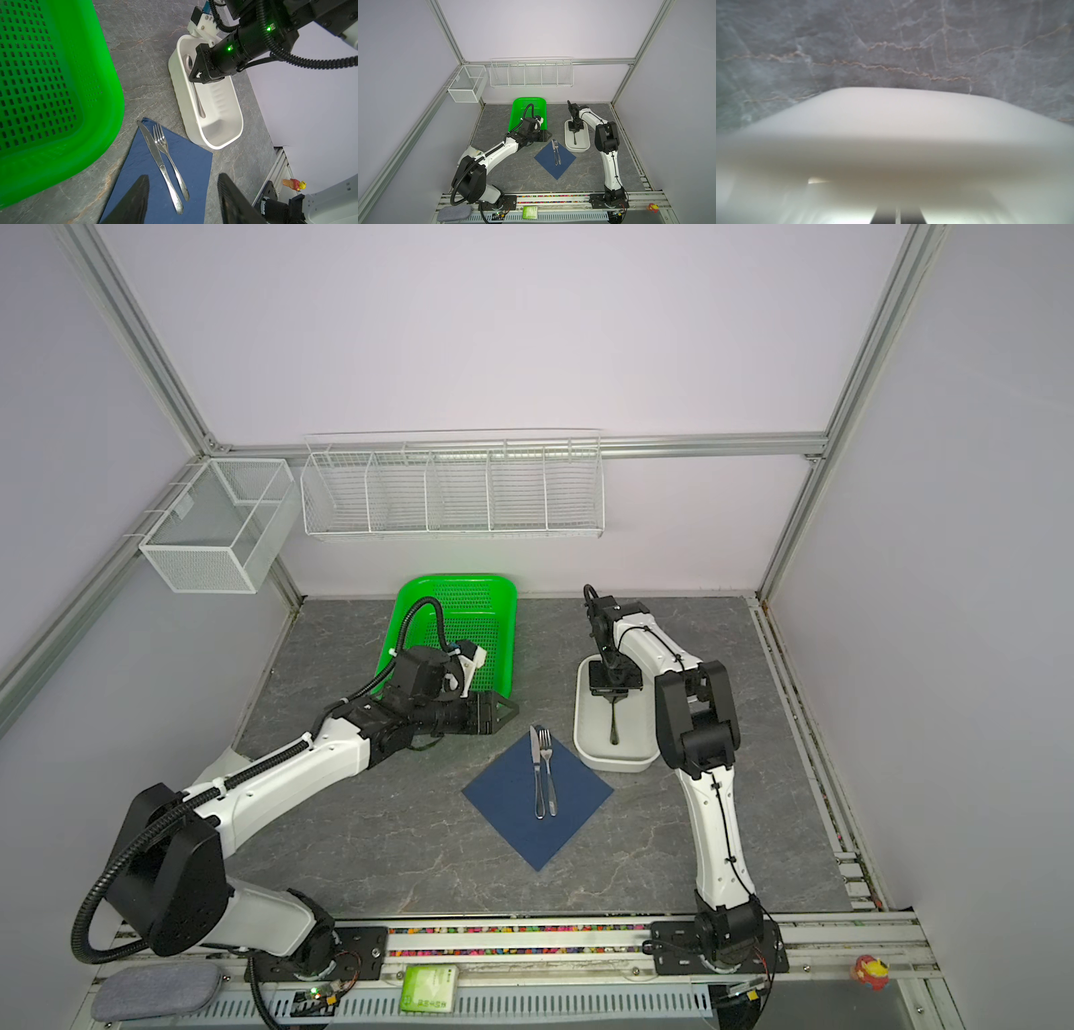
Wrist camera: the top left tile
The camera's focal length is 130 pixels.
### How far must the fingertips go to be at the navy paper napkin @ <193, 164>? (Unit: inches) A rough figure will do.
Roughly 8 in

